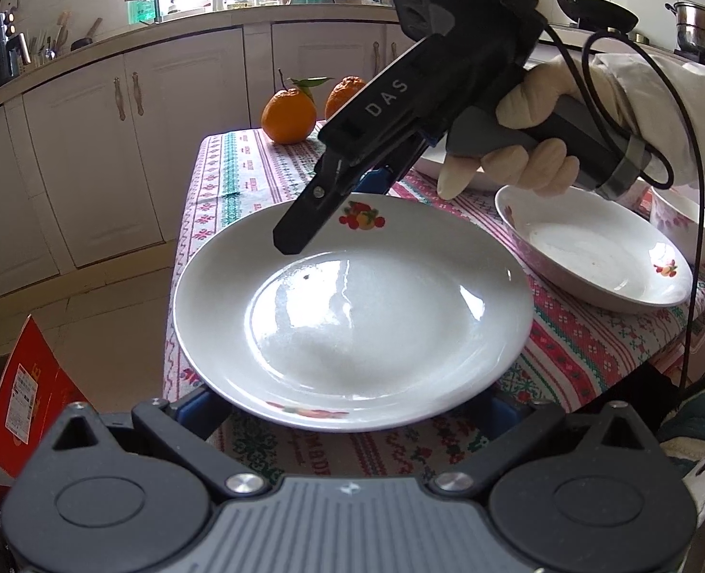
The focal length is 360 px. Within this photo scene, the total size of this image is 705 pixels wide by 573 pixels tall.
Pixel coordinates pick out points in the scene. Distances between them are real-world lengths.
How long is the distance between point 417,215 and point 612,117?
0.147 m

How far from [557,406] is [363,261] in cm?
15.7

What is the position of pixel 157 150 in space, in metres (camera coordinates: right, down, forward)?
(-0.620, -0.437, 0.956)

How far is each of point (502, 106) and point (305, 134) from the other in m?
0.365

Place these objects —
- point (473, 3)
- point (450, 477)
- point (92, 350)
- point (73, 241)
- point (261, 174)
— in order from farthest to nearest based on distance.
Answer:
point (73, 241) → point (92, 350) → point (261, 174) → point (473, 3) → point (450, 477)

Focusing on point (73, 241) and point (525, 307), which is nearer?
point (525, 307)

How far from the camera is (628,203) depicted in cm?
32.3

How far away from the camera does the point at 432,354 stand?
0.540 ft

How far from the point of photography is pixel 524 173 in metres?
0.171

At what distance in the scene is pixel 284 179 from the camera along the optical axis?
36.6 cm

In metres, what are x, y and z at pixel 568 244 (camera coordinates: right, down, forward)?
(0.185, -0.037, 0.264)

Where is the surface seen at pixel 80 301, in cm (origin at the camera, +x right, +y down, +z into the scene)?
(-102.5, 5.0, 105.9)

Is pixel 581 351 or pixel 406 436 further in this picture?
pixel 581 351

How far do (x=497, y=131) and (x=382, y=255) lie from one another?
105mm

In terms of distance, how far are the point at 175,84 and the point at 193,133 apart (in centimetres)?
17.8

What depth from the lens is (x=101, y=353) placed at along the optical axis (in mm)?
896

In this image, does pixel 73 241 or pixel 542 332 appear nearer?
pixel 542 332

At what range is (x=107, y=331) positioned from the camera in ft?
3.175

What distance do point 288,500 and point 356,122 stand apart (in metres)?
0.124

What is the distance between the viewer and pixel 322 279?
8.31 inches

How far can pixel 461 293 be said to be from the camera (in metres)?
0.193

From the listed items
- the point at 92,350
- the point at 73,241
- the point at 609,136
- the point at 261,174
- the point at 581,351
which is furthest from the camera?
the point at 73,241

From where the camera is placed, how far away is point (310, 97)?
18.39 inches
